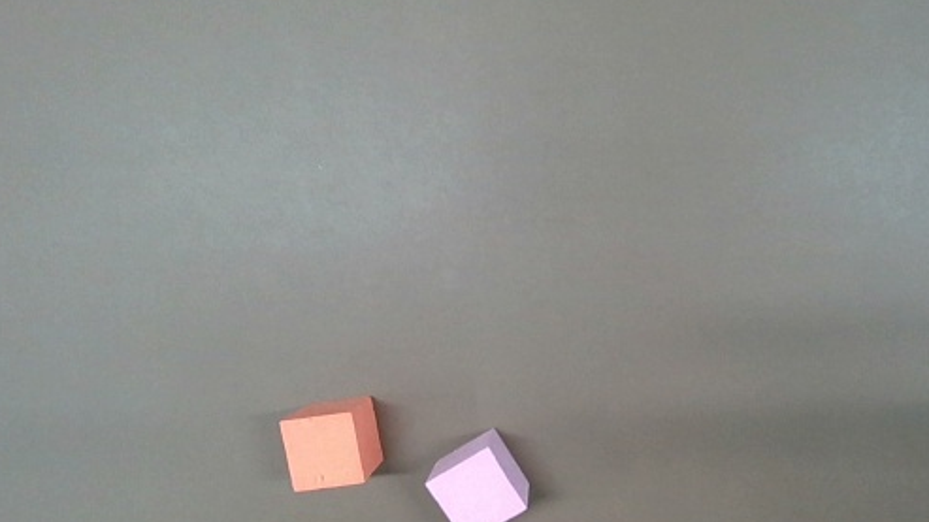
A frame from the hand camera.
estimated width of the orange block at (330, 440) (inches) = 3.0
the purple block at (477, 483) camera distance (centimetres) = 57.9
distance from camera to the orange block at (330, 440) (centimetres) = 58.1
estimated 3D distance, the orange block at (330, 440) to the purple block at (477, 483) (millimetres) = 122
